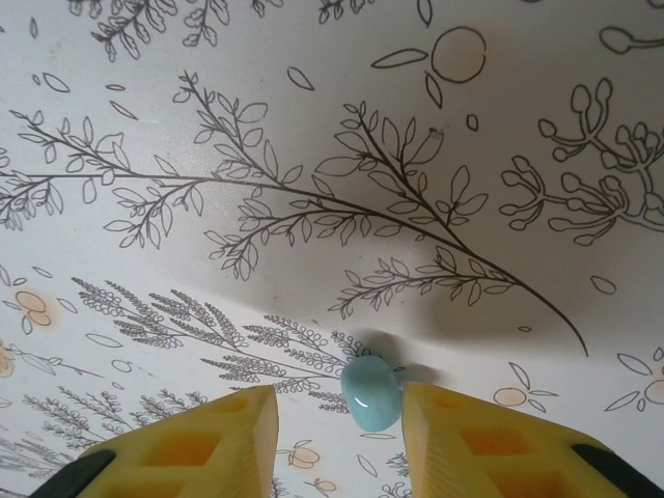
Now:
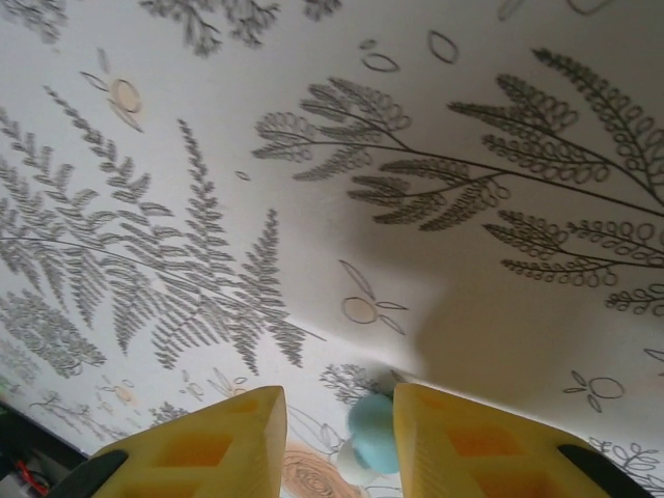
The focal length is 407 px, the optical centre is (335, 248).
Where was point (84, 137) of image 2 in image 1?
out of view
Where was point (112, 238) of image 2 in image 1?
out of view
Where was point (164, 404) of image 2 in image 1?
out of view
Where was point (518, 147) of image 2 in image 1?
moved
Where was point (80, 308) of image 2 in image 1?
out of view
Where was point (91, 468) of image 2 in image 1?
on the gripper
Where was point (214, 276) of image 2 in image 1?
out of view
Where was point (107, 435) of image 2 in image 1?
out of view
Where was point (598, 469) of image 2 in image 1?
on the gripper
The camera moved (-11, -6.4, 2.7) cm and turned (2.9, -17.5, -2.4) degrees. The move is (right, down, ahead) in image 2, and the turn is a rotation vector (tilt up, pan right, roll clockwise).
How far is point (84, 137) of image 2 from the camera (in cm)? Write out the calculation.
In image 1: out of view, so can't triangulate
Estimated depth ≈ 10.7 cm
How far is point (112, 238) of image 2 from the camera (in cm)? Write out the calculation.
In image 1: out of view, so can't triangulate
Estimated depth ≈ 12.4 cm
